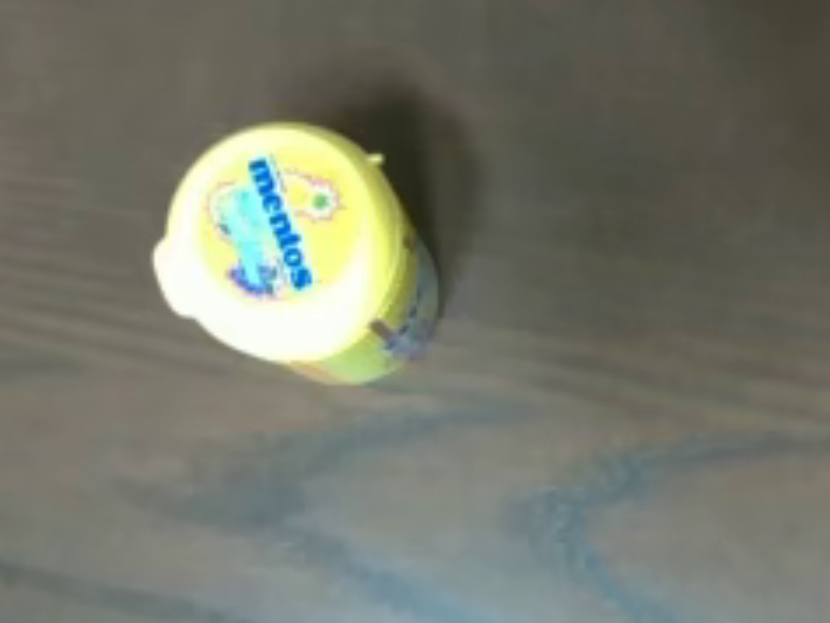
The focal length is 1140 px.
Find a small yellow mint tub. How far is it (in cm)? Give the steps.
Position in the image: (292, 253)
Endpoints: (257, 354), (359, 151)
Apparent span = √((359 − 257)² + (354 − 151)²) = 227 px
Actual span ≈ 5.3 cm
Distance = focal length × actual span / apparent span = 1140 × 5.3 / 227 = 26.6 cm
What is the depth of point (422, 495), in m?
0.348
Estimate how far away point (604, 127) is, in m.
0.357
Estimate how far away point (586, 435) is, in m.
0.348
